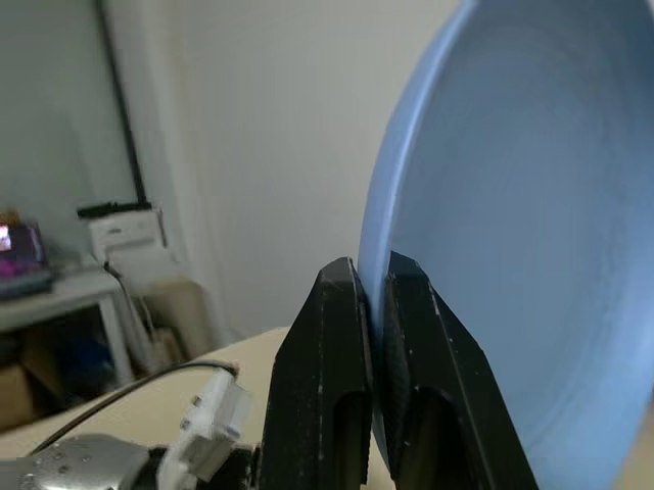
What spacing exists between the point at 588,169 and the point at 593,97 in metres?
0.03

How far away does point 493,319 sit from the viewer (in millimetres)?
144

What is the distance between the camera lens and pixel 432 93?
75mm

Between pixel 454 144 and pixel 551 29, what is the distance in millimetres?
52

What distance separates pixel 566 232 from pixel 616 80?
0.197 feet

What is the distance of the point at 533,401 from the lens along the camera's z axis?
0.16 meters

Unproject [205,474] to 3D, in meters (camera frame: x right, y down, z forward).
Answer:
(-0.070, 0.139, 0.242)

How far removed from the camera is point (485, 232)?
0.13 meters

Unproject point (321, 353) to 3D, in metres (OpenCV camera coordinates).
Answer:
(0.000, 0.017, 0.063)

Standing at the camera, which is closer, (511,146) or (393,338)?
(393,338)

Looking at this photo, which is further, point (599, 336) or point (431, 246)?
point (599, 336)

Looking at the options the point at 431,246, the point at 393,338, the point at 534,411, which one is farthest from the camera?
the point at 534,411

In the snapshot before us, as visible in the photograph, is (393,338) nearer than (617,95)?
Yes

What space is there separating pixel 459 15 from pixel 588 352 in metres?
0.16

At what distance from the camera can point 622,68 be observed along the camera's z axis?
0.488 feet

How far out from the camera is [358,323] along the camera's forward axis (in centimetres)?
6.7

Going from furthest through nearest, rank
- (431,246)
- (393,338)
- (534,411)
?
1. (534,411)
2. (431,246)
3. (393,338)

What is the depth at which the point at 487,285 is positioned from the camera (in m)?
0.14

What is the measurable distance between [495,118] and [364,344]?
3.65 inches

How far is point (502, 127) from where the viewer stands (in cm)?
12.6

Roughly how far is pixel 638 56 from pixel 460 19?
0.11 meters

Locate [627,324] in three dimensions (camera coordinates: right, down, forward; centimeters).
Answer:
(13.8, 3.6, 18.0)

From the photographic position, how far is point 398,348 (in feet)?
0.22
